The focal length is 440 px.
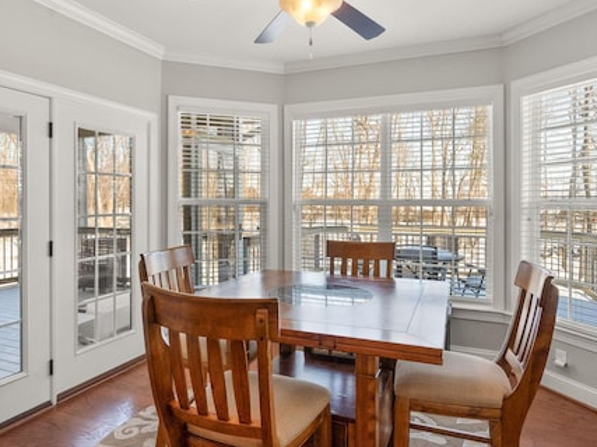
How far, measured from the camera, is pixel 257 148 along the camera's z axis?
13.5 ft

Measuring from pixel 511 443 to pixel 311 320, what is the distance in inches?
35.1

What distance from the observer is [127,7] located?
9.44ft

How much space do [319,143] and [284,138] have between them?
0.34m

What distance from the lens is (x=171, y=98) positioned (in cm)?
373

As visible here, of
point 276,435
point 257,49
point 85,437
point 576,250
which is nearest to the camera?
point 276,435

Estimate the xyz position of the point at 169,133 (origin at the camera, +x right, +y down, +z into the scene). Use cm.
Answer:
(-111, -78, 372)

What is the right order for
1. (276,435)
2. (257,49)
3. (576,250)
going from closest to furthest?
1. (276,435)
2. (576,250)
3. (257,49)

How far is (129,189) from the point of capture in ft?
11.1

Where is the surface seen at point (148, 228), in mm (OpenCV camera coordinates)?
(-1227, 37, 3555)

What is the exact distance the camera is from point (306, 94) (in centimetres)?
408

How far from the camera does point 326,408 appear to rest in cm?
176

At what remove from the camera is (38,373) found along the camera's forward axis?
2.74 metres

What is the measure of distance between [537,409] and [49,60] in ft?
12.5

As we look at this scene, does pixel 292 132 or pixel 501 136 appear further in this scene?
pixel 292 132

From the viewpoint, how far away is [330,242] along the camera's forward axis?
126 inches

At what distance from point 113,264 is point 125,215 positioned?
1.25ft

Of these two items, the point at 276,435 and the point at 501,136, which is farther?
the point at 501,136

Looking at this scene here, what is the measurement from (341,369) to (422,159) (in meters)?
2.07

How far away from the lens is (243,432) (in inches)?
55.8

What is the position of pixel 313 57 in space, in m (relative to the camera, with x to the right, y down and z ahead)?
(0.14, -1.51, 3.92)

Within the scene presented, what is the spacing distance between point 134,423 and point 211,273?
157 centimetres
